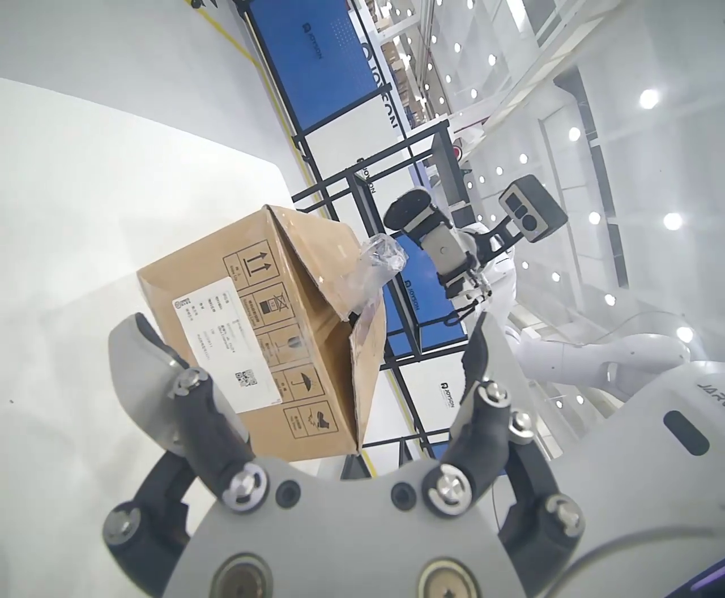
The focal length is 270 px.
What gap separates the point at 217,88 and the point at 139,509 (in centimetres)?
237.1

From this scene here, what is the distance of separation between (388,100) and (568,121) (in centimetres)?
315.0

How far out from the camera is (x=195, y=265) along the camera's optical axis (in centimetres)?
21.5

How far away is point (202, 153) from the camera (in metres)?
0.422

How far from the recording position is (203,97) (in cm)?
155.1

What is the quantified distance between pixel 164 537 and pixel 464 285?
340 mm

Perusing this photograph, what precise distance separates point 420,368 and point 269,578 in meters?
3.356

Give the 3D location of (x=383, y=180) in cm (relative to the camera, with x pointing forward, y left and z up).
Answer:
(277.1, -38.4, 126.9)

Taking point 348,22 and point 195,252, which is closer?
point 195,252

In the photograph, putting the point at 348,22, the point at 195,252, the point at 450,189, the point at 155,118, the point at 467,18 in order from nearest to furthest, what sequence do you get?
the point at 195,252 → the point at 450,189 → the point at 155,118 → the point at 348,22 → the point at 467,18

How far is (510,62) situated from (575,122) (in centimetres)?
129.4

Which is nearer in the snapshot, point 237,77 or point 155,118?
point 155,118

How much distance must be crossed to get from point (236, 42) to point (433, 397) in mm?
4121

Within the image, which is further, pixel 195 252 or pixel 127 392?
pixel 195 252

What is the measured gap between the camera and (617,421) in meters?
0.367

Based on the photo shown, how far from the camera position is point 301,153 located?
2.918 meters

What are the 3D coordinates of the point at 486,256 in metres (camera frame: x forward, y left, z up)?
(0.373, -0.195, 0.066)

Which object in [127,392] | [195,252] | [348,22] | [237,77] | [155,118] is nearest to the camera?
[127,392]

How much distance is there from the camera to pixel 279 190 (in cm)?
66.8

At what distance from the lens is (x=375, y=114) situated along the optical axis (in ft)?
8.703

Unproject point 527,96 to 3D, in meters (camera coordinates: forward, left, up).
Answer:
(4.116, -2.915, 3.342)

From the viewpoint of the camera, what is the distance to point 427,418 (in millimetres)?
3347

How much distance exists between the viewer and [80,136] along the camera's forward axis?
24.1cm
